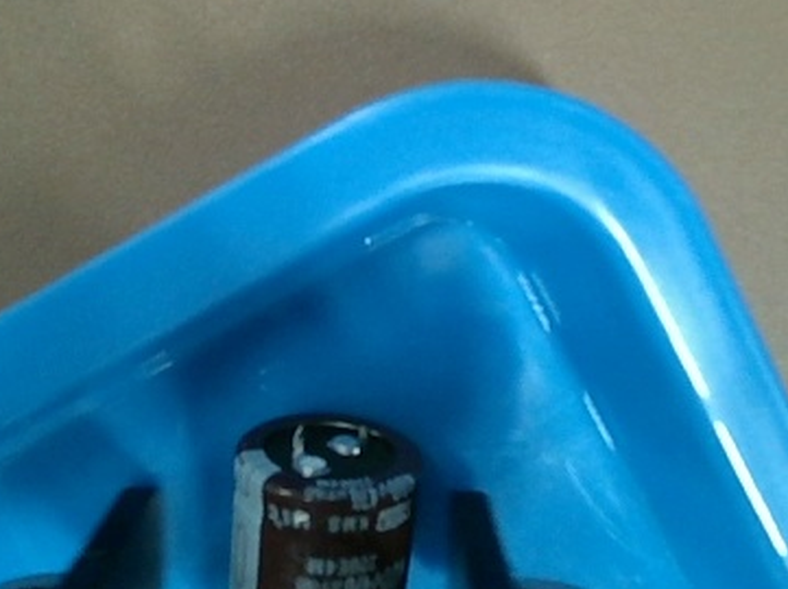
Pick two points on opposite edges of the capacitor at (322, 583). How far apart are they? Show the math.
Real span ≈ 2.7 cm
Edge pixels: (229, 580), (403, 587)
Span in the image = √((403 - 229)² + (587 - 580)²) = 174 px
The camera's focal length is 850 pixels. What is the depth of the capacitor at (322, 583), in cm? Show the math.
Depth = focal length · real span / span in the image = 850 · 2.7 / 174 = 13.2 cm
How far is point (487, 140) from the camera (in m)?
0.11
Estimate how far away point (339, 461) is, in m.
0.13
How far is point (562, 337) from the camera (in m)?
0.15
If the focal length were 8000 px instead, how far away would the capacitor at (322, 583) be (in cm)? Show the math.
Depth = focal length · real span / span in the image = 8000 · 2.7 / 174 = 124.1 cm
